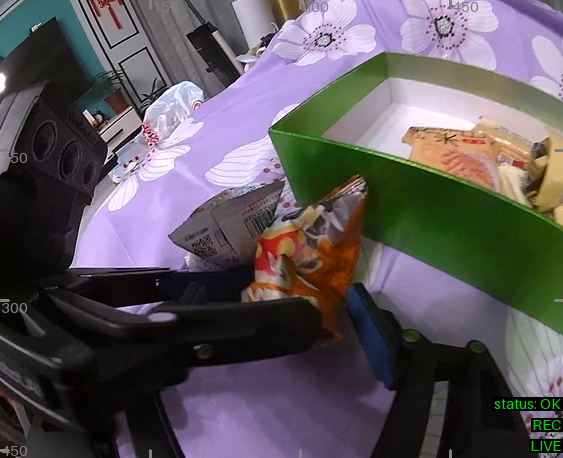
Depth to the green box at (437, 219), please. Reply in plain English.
Looks like 98 millimeters.
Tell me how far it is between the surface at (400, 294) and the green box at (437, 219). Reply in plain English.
About 50 millimeters apart.
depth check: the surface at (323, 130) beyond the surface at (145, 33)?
no
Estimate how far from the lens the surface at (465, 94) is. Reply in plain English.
171 millimeters or so.
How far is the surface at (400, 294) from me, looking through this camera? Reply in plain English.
It's 124 millimeters away.
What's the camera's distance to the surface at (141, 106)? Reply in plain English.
Somewhere near 1760 millimeters.
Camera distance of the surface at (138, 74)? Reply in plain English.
About 1612 millimeters.
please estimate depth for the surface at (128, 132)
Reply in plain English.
The depth is 1614 millimeters.
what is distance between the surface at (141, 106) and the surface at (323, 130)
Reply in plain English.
I get 2308 millimeters.
